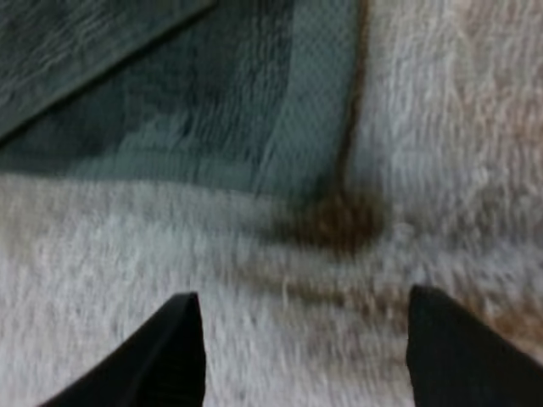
Please report the distance between the lens and pixel 194,187. Give it in centimetres. Round it. -> 14
closer one? pixel 525,218 / pixel 456,317 -> pixel 456,317
Given pixel 82,170 and pixel 361,47, return the one closer to the camera. -> pixel 361,47
What is the depth value of pixel 489,361 (centimetres)? Round it. -> 8
